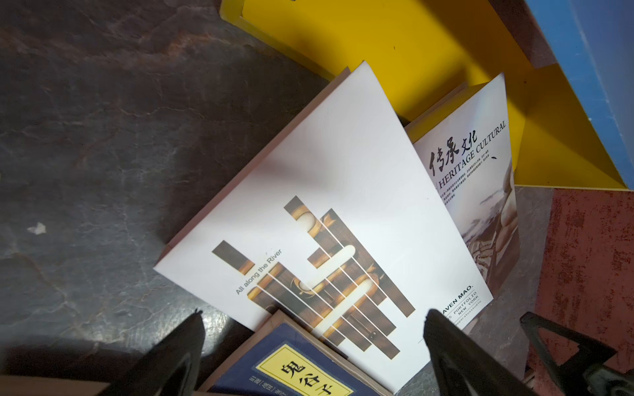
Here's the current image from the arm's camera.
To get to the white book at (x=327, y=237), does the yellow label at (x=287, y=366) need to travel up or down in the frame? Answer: Up.
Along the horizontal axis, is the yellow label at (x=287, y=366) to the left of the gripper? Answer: Yes.
